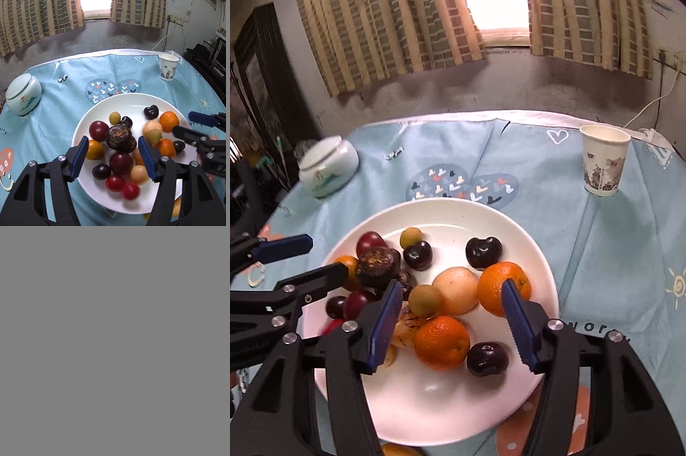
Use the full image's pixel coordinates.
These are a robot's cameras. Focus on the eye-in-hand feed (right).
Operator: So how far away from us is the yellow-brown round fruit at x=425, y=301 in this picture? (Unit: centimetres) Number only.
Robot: 16.3
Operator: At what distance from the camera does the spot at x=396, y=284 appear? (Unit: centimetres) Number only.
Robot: 11.3
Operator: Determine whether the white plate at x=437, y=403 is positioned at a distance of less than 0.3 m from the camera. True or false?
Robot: True
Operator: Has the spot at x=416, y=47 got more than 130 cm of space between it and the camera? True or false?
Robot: False
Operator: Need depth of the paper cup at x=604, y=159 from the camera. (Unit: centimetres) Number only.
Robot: 20.8
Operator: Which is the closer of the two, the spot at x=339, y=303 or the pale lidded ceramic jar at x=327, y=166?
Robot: spot at x=339, y=303
